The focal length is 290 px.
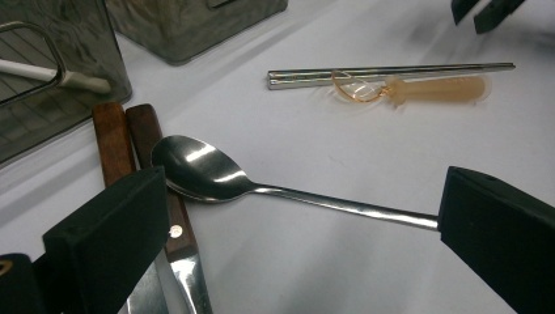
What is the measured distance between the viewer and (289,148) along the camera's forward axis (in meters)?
0.17

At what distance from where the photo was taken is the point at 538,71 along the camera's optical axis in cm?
26.7

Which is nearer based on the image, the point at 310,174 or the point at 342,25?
the point at 310,174

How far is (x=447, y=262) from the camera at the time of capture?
14.1cm

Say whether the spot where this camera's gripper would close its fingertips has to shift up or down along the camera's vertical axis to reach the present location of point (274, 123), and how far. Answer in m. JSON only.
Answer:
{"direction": "up", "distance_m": 0.029}

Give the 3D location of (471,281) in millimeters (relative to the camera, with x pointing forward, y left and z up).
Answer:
(136, -94, -60)

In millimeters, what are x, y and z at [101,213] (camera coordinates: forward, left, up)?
(60, 38, -12)

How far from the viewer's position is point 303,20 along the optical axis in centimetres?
27.9

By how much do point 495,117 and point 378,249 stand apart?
16.0 centimetres

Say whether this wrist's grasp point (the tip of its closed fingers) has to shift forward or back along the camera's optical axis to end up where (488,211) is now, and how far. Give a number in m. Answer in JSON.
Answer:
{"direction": "back", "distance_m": 0.046}

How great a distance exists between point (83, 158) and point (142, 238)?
112mm

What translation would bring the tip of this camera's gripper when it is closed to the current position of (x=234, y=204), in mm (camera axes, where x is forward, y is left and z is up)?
(35, 32, -17)

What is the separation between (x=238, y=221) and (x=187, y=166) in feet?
0.12

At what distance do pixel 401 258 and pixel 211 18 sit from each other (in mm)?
203

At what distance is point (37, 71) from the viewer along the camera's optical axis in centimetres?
13.4

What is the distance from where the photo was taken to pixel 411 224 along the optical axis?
15.2 centimetres

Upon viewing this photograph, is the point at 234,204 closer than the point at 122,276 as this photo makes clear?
No

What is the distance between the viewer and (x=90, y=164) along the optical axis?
153 millimetres

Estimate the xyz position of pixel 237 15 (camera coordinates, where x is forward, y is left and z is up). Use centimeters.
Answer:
(23.3, 3.3, 11.7)

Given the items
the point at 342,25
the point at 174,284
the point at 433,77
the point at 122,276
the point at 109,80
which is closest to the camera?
the point at 122,276

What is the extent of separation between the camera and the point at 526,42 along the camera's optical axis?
0.30 meters

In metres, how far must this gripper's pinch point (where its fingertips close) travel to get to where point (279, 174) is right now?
0.05

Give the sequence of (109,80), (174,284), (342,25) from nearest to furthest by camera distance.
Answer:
1. (174,284)
2. (109,80)
3. (342,25)

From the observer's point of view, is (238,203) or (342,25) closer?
(238,203)

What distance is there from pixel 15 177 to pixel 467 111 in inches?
11.56

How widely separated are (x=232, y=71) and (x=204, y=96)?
0.04 meters

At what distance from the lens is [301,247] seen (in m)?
0.14
